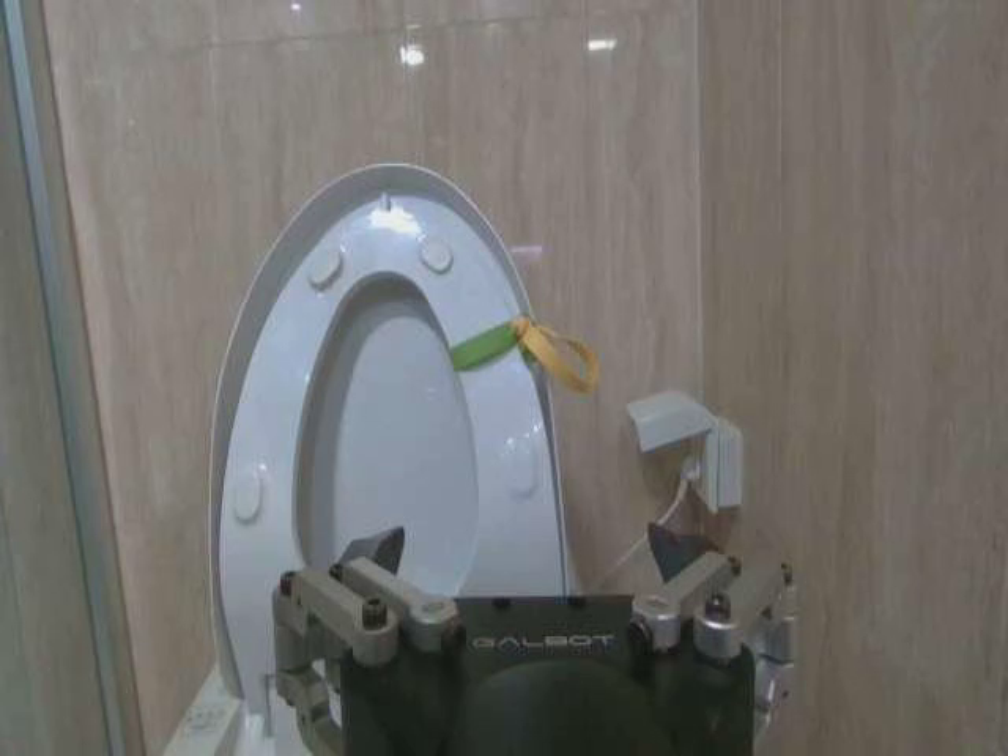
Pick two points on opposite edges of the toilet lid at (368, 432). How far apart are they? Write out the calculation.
True size ≈ 37.3 cm
Edges: (212, 450), (550, 413)
Size in pixels = sqrt((550 - 212)^2 + (450 - 413)^2) = 340 px
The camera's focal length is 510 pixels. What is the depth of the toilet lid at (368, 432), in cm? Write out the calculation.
Distance from the camera = focal length * true size / size in pixels = 510 * 37.3 / 340 = 56.0 cm
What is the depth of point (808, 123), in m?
0.577
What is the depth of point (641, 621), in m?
0.135
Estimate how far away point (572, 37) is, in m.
0.839
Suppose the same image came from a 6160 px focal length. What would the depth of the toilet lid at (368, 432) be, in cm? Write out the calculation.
Distance from the camera = focal length * true size / size in pixels = 6160 * 37.3 / 340 = 675.8 cm
